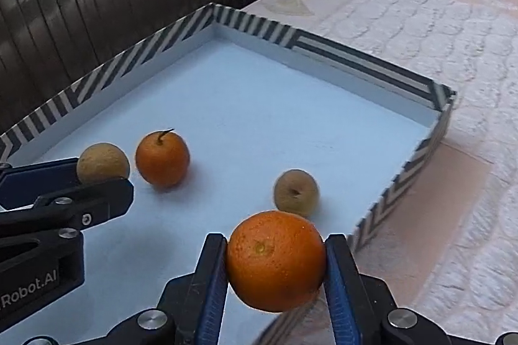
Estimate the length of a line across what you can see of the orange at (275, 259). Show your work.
Physical size ~ 3.1 cm
Endpoints: (275, 210), (275, 312)
Size in pixels = 312 - 210 = 102 px
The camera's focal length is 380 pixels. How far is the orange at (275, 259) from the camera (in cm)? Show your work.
Distance = focal length * physical size / size in pixels = 380 * 3.1 / 102 = 11.5 cm
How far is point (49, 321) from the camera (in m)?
0.167
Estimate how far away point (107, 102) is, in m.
0.285
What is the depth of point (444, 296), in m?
0.163
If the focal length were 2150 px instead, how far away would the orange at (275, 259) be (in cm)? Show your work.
Distance = focal length * physical size / size in pixels = 2150 * 3.1 / 102 = 65.3 cm
